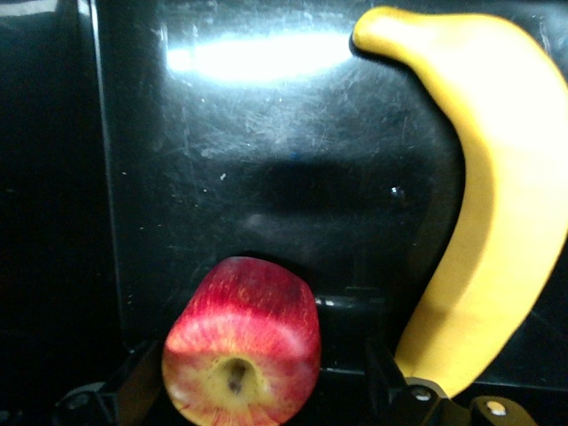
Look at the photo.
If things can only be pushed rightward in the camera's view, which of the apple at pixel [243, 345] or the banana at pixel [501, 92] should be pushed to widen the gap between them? The banana
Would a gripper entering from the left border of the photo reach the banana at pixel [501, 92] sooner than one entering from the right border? No
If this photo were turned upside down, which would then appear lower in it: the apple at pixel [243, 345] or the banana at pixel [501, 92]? The banana
